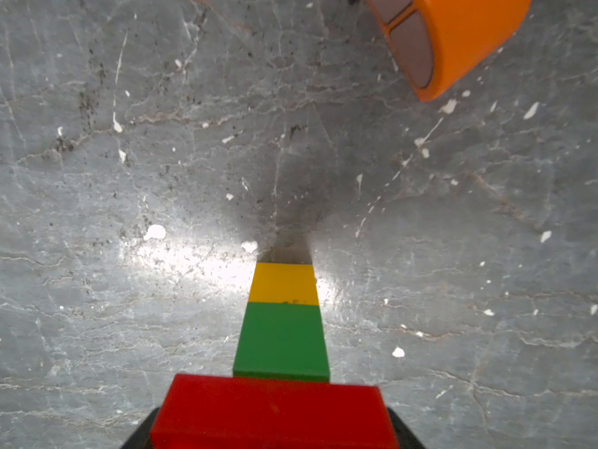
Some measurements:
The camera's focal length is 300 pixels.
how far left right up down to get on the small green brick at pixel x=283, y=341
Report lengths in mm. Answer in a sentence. The alignment correction needed for the small green brick at pixel x=283, y=341 in the tool frame is 2 mm right and 11 mm up.
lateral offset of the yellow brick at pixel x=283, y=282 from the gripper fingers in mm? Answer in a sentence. The lateral shift required before the jaws line up with the yellow brick at pixel x=283, y=282 is 3 mm right.
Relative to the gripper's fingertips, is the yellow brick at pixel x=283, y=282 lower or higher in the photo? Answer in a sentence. The yellow brick at pixel x=283, y=282 is higher in the photo.
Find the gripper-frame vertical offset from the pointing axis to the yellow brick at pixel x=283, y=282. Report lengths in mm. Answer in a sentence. The TCP, moving up or down in the tool frame to center on the yellow brick at pixel x=283, y=282, needs to go 12 mm up.
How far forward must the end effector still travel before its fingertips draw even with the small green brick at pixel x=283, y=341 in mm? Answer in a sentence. Projected onto the approach axis, the distance from the fingertips to the small green brick at pixel x=283, y=341 comes to 22 mm.
